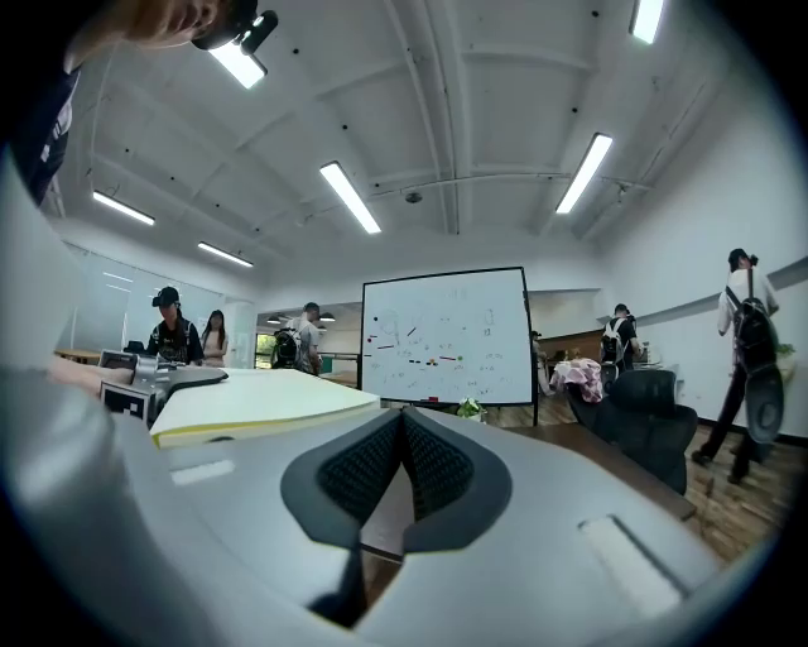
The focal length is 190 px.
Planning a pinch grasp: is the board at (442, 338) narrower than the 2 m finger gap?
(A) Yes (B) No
(A)
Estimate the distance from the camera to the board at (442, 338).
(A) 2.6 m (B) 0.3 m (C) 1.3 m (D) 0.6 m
(C)
